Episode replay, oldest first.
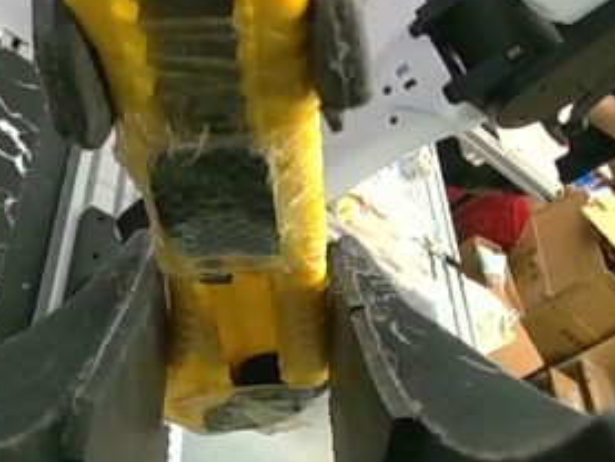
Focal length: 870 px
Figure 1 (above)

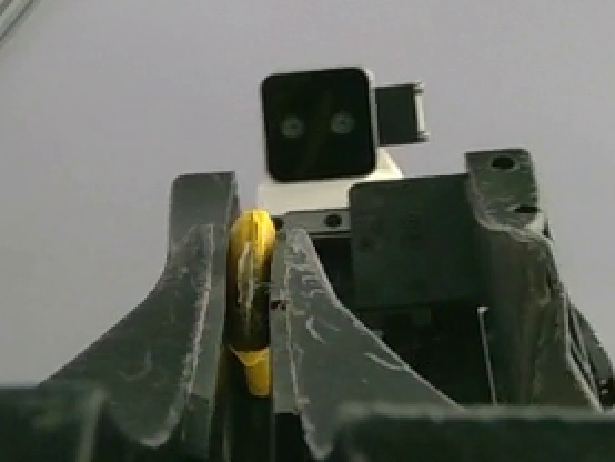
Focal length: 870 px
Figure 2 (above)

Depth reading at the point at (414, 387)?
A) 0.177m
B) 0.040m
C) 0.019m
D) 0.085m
D
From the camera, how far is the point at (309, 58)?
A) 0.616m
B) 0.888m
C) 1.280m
B
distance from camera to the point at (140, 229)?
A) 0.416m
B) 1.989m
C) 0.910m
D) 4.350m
C
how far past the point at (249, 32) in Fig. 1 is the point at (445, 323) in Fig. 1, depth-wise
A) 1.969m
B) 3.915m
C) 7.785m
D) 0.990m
D
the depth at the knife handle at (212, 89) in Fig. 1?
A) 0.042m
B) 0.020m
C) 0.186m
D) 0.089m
D
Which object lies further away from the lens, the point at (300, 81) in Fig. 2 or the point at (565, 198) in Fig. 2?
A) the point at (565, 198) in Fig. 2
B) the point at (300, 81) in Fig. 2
A
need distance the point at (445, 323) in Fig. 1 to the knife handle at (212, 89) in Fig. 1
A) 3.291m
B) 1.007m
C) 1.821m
B
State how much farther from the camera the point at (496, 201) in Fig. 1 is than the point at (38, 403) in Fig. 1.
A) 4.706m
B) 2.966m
B
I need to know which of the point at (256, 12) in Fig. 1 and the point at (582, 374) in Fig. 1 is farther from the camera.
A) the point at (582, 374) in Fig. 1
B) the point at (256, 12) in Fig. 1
A
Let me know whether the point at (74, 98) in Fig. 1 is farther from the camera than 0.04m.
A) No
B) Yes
B
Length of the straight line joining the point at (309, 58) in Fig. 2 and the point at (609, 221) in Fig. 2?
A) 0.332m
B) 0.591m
A
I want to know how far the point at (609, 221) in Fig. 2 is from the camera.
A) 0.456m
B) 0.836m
B
